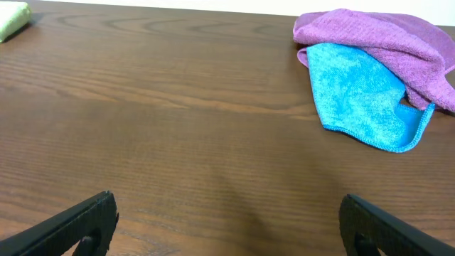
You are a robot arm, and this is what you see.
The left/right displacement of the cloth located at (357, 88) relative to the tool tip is 19 cm to the right.
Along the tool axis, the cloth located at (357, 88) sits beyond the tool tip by 25 cm.
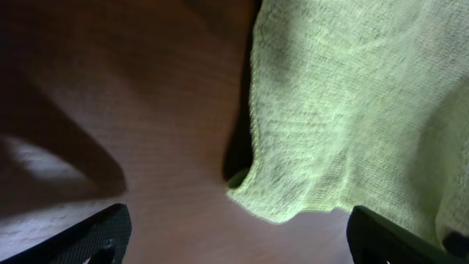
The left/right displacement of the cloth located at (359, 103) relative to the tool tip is 10 cm to the right.
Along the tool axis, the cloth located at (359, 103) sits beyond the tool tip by 11 cm.
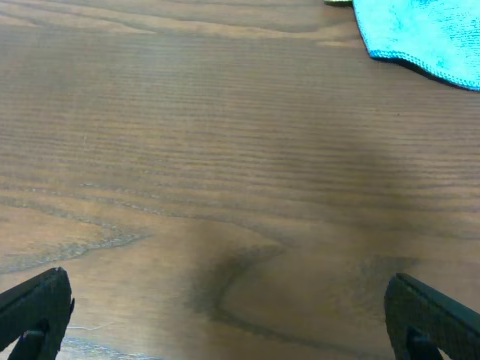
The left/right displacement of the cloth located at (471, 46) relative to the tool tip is 19 cm to the right.
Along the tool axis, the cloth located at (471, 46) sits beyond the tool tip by 20 cm.
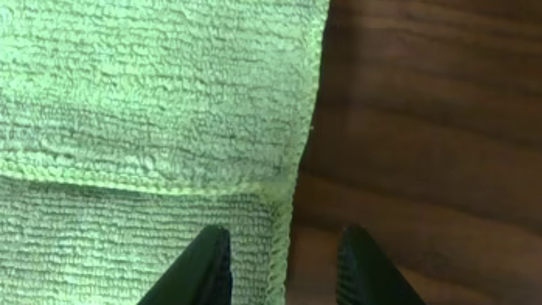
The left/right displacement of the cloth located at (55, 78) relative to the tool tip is 6 cm to the left.
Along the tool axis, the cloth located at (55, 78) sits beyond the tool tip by 4 cm.
